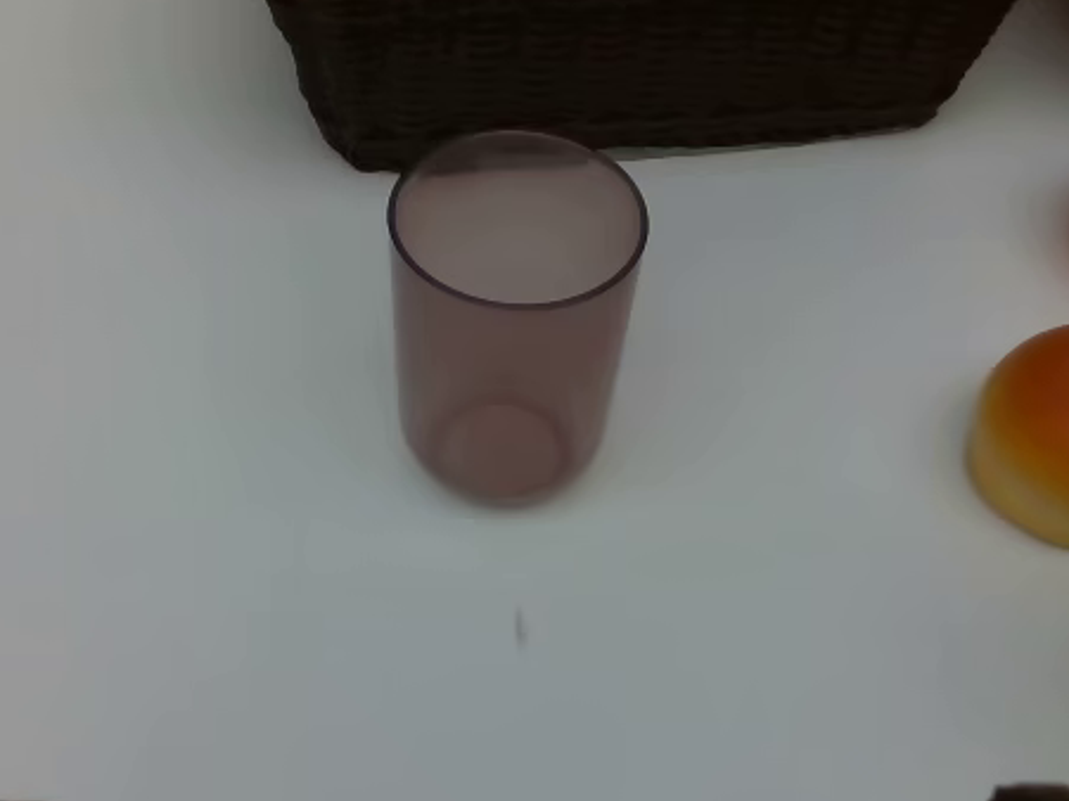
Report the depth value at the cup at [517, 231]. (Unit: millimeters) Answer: In this image, the depth of the cup at [517, 231] is roughly 399 millimeters.
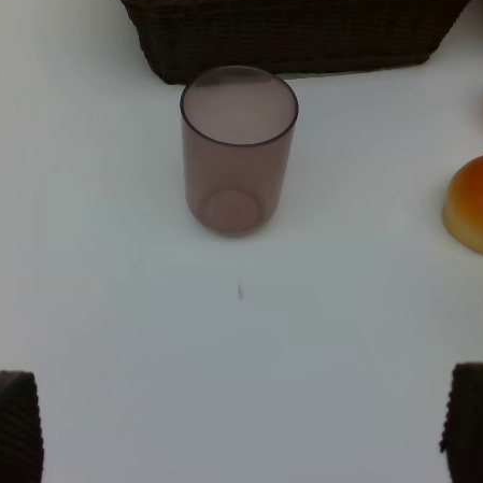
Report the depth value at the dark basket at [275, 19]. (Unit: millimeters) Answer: In this image, the depth of the dark basket at [275, 19] is roughly 474 millimeters.
